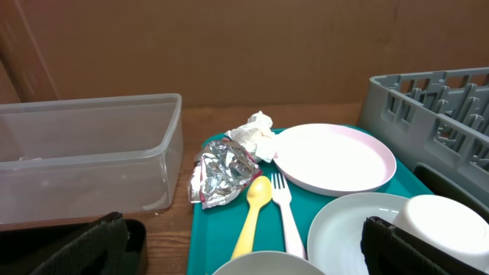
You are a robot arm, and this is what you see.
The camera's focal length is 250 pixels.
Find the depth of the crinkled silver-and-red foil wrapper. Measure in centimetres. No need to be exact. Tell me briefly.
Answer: The crinkled silver-and-red foil wrapper appears at a camera distance of 32 centimetres.
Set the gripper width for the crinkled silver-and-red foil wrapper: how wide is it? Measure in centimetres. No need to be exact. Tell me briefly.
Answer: The width across the crinkled silver-and-red foil wrapper works out to 10 centimetres.
